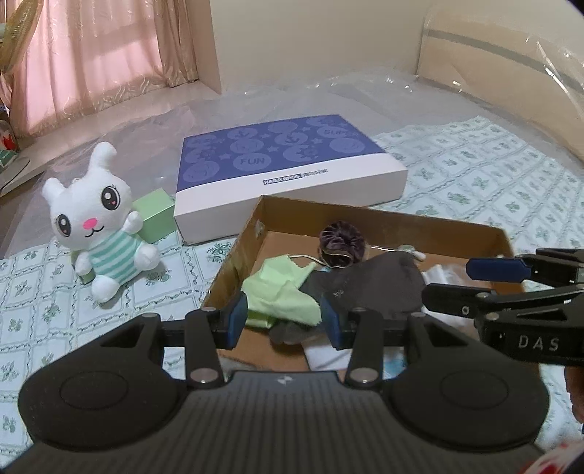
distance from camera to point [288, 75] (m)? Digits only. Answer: 1.098
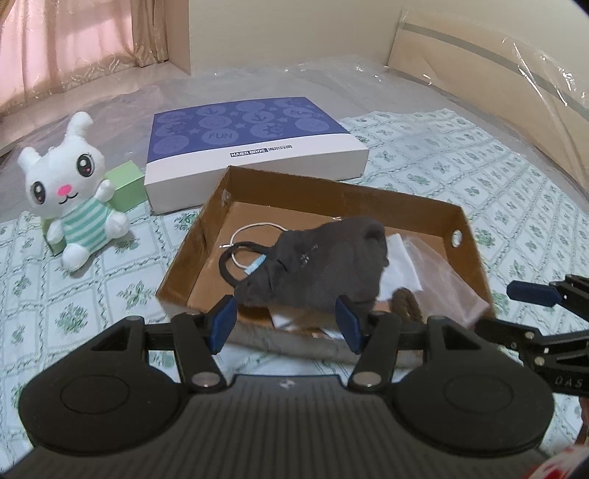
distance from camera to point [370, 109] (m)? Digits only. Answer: 0.741
